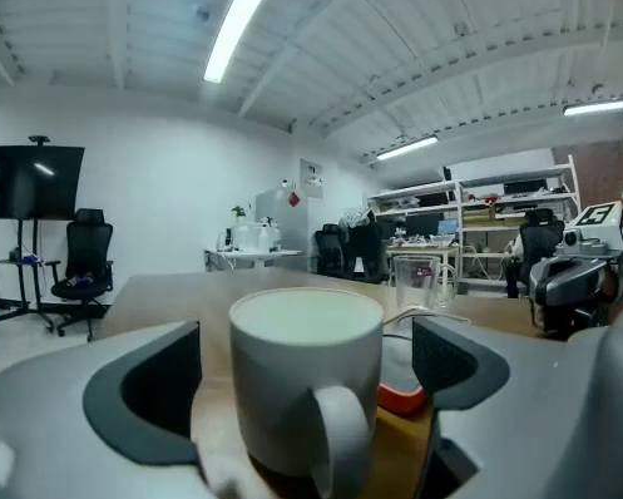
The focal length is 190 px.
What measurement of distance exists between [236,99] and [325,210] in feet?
7.840

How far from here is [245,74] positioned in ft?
5.920

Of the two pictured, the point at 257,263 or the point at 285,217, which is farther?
the point at 285,217

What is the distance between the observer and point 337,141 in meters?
3.669

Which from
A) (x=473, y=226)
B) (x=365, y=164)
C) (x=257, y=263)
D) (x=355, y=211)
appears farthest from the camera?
(x=365, y=164)

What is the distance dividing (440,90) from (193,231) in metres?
4.008

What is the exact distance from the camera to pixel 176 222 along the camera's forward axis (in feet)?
6.728

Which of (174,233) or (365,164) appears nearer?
(174,233)

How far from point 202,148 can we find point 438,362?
298.1 cm

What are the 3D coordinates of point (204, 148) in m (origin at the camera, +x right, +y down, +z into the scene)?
(-1.480, -1.379, 2.190)

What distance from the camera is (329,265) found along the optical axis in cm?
287.2

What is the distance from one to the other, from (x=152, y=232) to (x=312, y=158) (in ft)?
9.240

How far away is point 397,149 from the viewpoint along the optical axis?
2.999 m

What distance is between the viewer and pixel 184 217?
2.113m

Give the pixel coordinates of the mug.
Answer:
(305, 393)

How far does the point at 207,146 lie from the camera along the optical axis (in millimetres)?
2209

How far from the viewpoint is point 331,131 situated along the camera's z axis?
313.1 cm

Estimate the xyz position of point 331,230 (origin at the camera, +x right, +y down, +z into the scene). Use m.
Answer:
(0.326, -0.315, 3.039)
